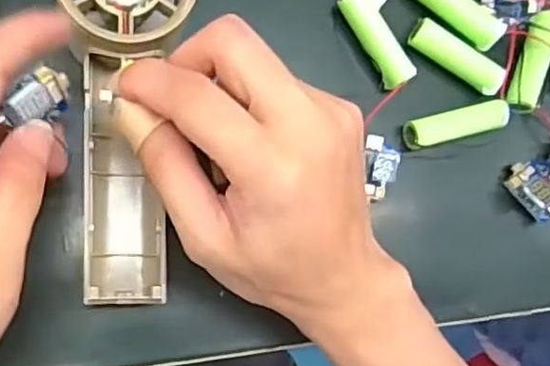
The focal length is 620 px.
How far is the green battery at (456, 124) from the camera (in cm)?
30.4
